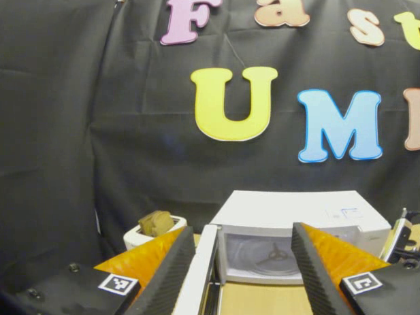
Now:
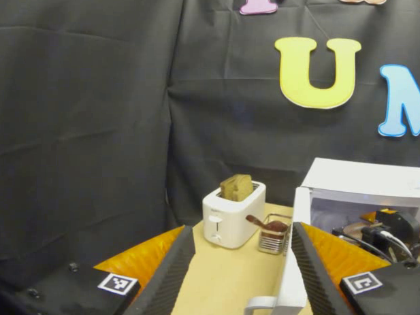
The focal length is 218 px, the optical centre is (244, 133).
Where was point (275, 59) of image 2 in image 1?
[191, 92]
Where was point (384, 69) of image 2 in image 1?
[302, 95]
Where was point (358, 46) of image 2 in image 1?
[274, 74]
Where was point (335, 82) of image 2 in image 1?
[251, 113]
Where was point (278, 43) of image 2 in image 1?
[194, 76]
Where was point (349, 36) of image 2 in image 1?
[266, 63]
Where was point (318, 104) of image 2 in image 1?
[234, 137]
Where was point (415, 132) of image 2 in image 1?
[338, 155]
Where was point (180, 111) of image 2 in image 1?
[102, 147]
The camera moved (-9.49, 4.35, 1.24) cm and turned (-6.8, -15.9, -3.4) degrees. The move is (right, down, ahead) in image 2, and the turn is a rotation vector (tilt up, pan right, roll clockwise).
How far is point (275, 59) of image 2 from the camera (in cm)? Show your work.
Match in image 1: (191, 92)
Lens distortion: too large to triangulate
Depth ~ 86.7 cm
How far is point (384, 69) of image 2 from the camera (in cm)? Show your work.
Match in image 1: (302, 95)
Lens distortion: too large to triangulate
Depth ~ 72.5 cm
